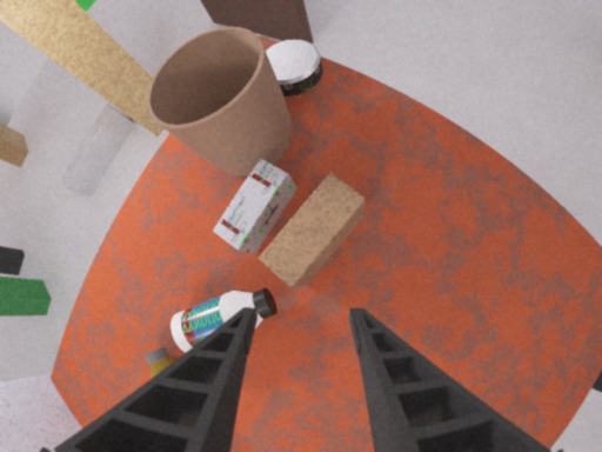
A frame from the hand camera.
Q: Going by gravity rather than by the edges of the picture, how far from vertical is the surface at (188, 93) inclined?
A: ~1°
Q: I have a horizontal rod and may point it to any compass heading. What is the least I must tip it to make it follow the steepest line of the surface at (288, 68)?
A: ~0°
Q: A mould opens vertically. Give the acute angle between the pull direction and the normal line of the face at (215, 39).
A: ~90°
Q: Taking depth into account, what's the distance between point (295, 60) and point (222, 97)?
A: ~10.6 cm
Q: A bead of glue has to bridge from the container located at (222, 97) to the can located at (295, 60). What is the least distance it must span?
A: ~0.7 cm
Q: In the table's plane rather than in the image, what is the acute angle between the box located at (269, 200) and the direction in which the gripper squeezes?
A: ~56°
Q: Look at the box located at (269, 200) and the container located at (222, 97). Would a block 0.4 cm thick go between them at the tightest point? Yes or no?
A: yes
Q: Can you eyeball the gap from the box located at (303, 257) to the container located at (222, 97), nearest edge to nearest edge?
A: ~8.0 cm
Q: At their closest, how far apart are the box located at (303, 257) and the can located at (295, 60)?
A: ~14.7 cm
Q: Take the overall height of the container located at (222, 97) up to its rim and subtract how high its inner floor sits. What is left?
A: ~12.8 cm
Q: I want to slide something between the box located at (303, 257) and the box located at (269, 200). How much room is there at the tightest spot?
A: ~3.0 cm
